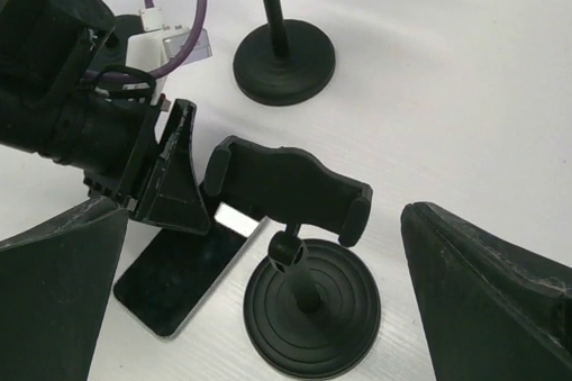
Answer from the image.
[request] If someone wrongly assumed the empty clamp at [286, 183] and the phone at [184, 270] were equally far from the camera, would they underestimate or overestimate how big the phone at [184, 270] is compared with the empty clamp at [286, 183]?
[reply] underestimate
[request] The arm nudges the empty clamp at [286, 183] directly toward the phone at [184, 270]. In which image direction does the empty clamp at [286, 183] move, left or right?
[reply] left
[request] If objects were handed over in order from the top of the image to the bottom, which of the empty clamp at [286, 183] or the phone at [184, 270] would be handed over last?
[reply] the phone
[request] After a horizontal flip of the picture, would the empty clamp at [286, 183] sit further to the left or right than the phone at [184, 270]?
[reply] left
